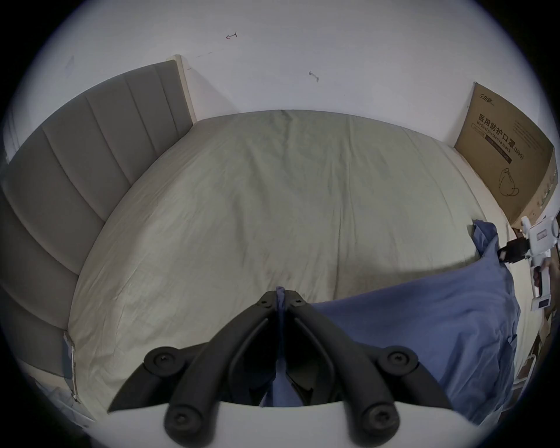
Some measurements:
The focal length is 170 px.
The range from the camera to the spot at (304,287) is 19.0 centimetres.
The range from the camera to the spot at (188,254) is 22.1 centimetres.
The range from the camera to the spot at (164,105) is 42.1 centimetres.
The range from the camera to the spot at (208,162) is 37.3 centimetres.
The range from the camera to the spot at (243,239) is 23.4 centimetres.
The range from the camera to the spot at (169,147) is 51.3 centimetres.
